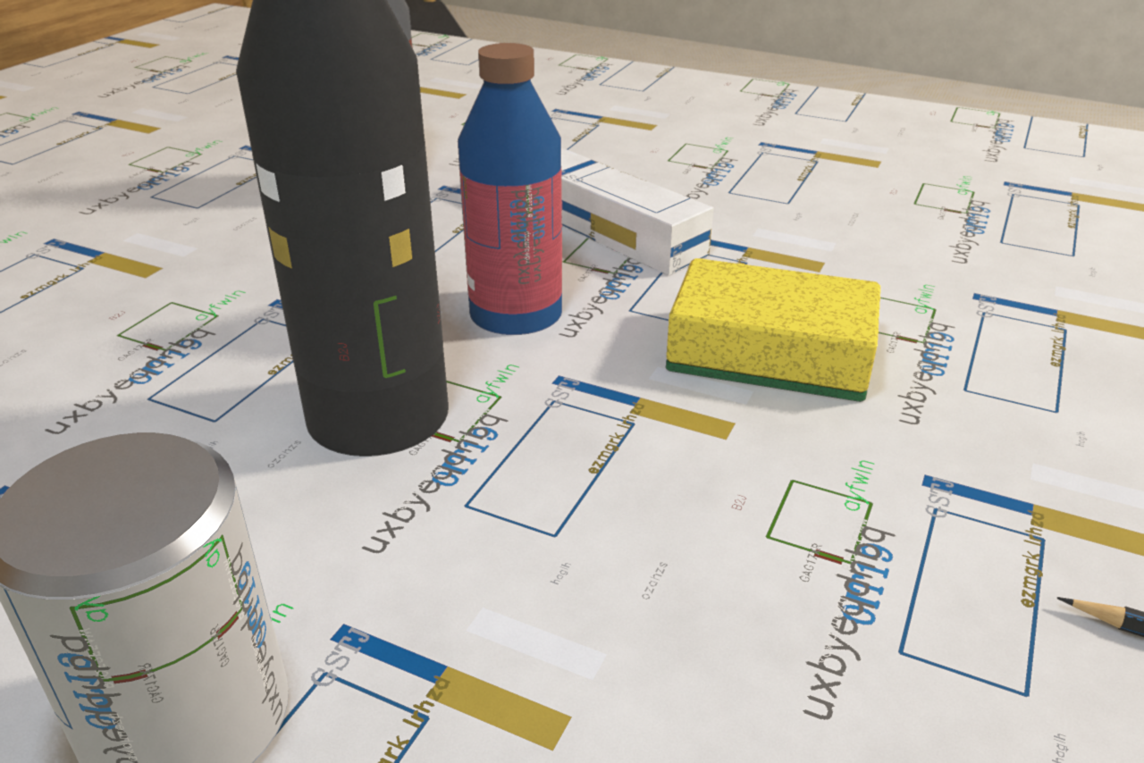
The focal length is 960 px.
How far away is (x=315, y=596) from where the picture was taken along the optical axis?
0.410 m

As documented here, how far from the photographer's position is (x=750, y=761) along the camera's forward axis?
345 millimetres

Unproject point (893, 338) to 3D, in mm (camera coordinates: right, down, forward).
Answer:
(193, -26, 580)

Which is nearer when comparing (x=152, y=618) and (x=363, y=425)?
(x=152, y=618)

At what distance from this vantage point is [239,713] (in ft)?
1.066

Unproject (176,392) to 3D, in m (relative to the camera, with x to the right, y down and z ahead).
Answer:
(-0.219, 0.006, 0.533)

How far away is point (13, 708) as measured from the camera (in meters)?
0.364

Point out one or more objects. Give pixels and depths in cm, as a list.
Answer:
- bottle (511, 197): 53.1 cm
- box (633, 214): 64.5 cm

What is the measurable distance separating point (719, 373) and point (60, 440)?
0.352 meters

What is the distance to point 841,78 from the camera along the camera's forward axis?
3147 mm

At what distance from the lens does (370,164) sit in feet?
1.327

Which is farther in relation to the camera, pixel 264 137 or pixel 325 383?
pixel 325 383

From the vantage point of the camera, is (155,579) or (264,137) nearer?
(155,579)

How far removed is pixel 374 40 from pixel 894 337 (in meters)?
0.353

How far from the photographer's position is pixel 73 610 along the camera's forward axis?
272 millimetres

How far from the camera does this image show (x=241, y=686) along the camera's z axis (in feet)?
1.056

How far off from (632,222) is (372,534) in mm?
303

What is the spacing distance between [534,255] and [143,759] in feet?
1.092
